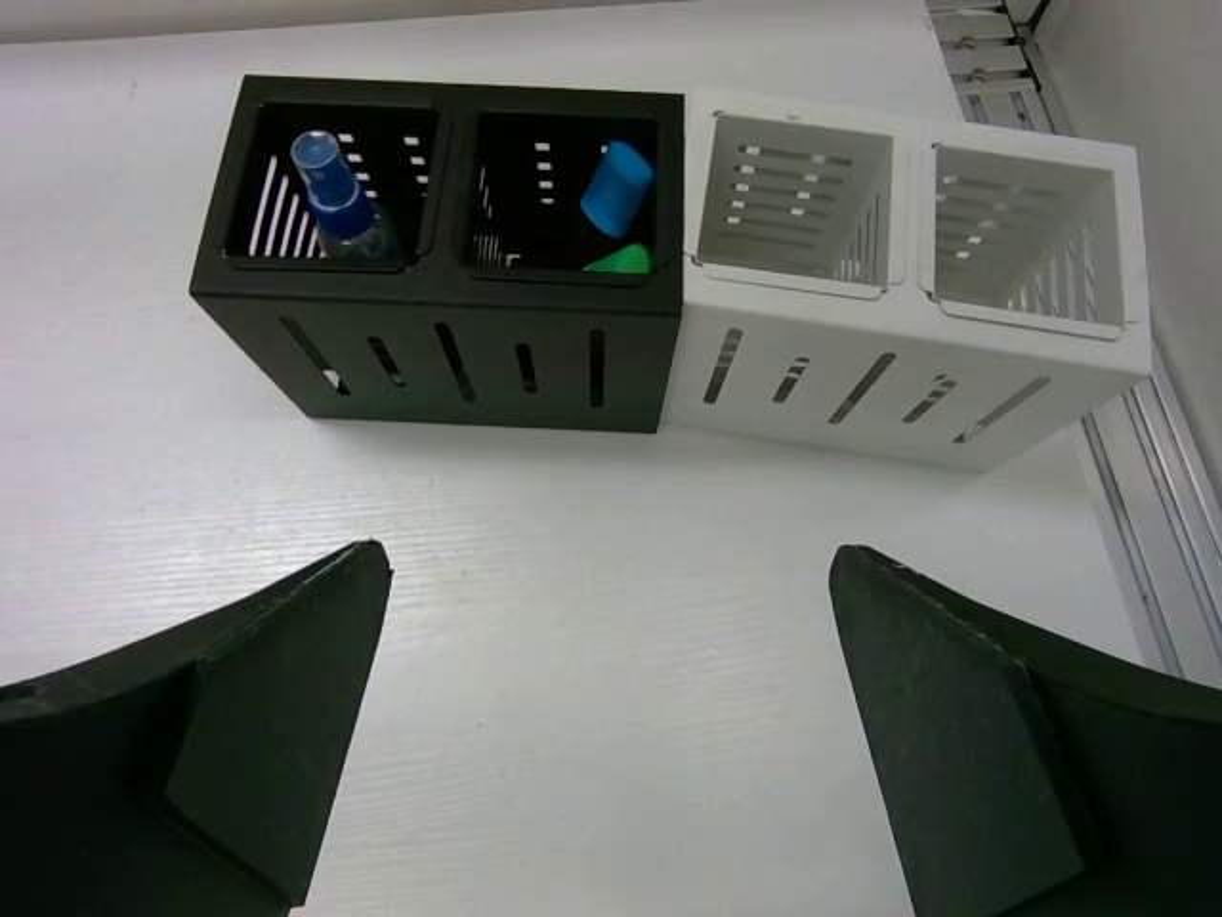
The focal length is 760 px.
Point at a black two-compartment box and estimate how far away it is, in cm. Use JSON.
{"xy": [485, 325], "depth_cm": 29.7}
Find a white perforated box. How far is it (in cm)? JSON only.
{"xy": [919, 291], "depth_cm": 28.7}
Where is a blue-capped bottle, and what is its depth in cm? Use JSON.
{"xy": [354, 228], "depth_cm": 30.2}
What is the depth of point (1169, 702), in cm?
7.0
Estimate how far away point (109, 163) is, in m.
0.45
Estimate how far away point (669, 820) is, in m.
0.34
